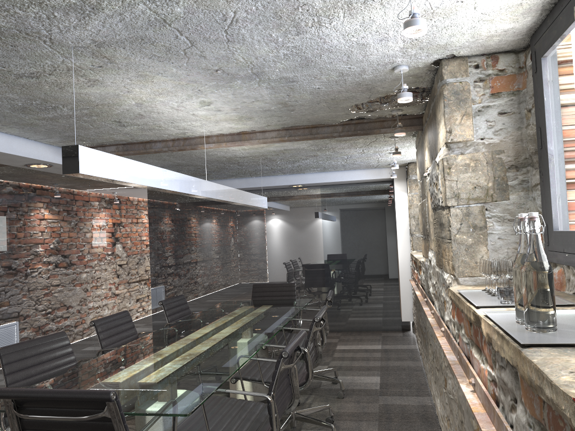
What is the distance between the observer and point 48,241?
5.18 m

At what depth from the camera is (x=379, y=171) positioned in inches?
251

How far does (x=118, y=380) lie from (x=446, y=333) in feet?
5.21

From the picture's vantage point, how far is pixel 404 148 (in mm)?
4963

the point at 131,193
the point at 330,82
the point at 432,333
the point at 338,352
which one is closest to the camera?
the point at 330,82

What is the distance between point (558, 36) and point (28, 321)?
493cm

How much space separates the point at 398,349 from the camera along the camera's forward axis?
5.59 metres

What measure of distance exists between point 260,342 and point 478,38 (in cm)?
201

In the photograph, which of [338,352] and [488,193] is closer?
[488,193]

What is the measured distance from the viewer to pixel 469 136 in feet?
7.59

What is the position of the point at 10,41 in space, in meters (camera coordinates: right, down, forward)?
(-1.07, -0.68, 1.93)

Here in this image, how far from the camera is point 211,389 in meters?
2.11

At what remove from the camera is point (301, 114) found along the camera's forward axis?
11.0 ft

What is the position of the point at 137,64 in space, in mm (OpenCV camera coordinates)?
(-677, -683, 2254)

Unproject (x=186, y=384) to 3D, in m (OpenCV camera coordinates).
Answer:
(-0.45, 0.75, 2.21)

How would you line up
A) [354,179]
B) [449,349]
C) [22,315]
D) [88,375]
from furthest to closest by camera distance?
[354,179], [22,315], [88,375], [449,349]

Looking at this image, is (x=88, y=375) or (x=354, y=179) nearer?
(x=88, y=375)

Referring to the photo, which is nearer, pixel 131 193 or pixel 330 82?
pixel 330 82

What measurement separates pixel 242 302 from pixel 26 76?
306cm

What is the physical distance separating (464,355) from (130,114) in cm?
237

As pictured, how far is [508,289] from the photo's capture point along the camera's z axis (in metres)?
1.66

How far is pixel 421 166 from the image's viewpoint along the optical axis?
3.80 m

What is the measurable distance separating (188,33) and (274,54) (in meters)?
0.42
